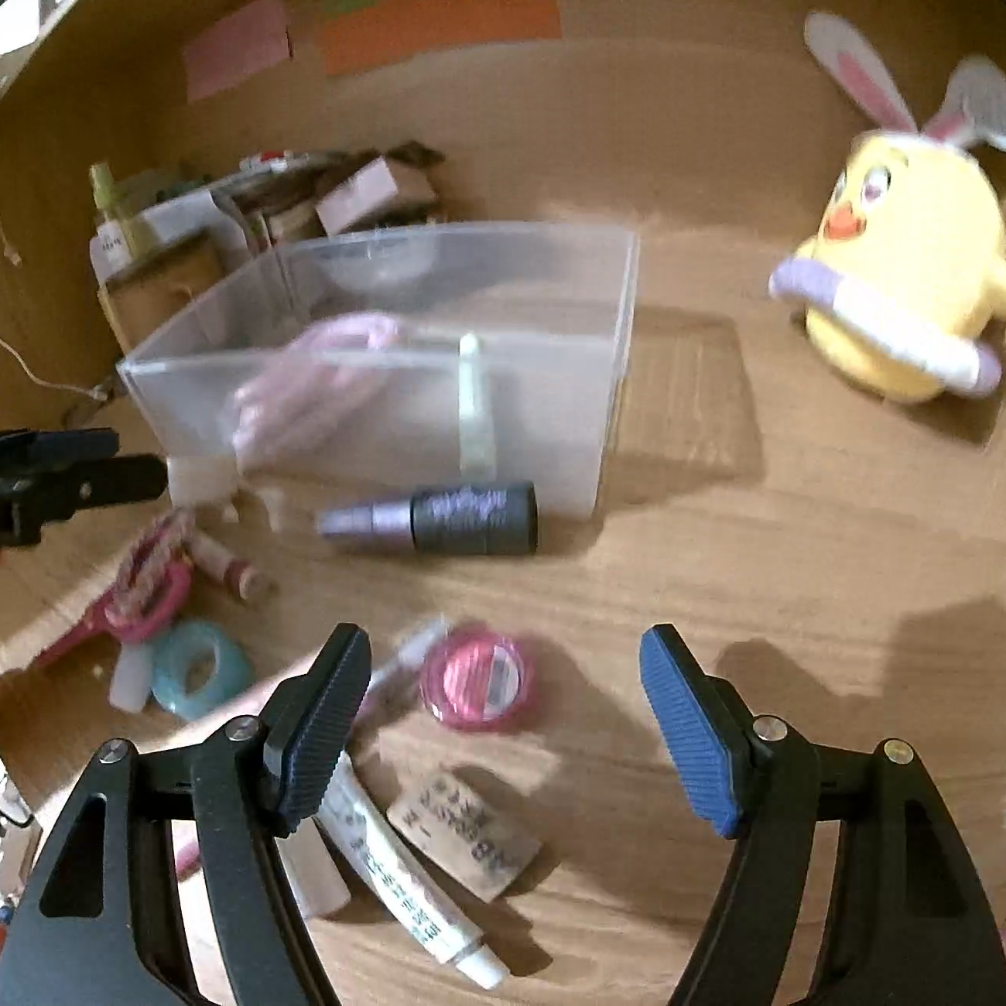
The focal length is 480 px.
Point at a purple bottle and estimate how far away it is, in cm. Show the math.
Position in the image: (435, 515)
Edge pixels: (427, 491), (427, 554)
Span in pixels = 554 - 491 = 63 px
Real span ≈ 2.4 cm
Distance = focal length · real span / span in pixels = 480 · 2.4 / 63 = 18.3 cm
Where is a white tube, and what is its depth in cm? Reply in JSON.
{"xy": [396, 875], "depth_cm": 9.9}
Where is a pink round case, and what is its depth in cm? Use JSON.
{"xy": [477, 682], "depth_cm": 14.1}
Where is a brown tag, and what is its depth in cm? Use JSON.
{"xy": [466, 836], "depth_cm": 10.8}
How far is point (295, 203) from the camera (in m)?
0.289
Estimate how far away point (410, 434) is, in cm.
18.1
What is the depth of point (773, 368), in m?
0.256
